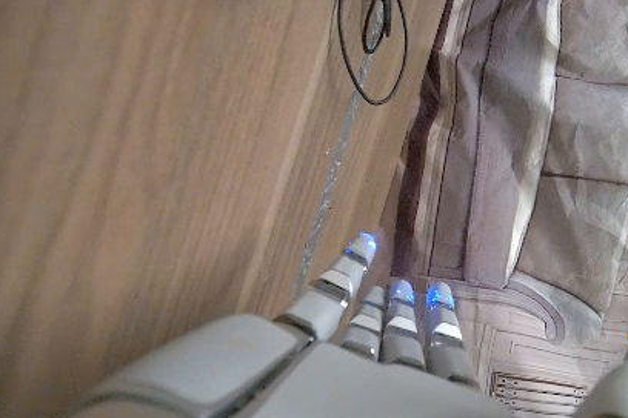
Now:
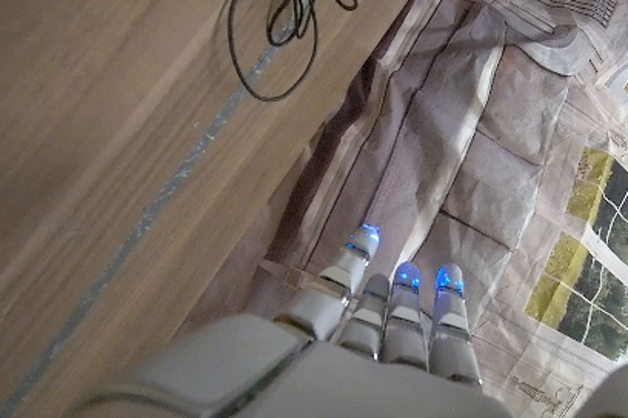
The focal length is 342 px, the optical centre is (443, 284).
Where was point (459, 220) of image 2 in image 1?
[566, 175]
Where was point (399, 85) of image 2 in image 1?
[466, 65]
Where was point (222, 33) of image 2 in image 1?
[334, 47]
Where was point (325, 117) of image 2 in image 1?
[408, 126]
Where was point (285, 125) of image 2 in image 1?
[382, 140]
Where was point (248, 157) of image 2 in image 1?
[362, 179]
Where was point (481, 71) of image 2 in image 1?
[545, 12]
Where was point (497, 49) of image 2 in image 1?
out of view
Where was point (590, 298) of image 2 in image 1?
out of view
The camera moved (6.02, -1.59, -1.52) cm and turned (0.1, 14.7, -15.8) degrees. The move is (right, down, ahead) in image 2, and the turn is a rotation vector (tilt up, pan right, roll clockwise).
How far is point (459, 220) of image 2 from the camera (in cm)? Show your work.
Same point in image 1: (566, 175)
Lens distortion: small, but non-square pixels can throw off triangulation
Depth by eye ≈ 59.9 cm
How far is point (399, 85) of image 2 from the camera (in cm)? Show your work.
Same point in image 1: (466, 65)
Lens distortion: small, but non-square pixels can throw off triangulation
Depth by eye ≈ 59.3 cm
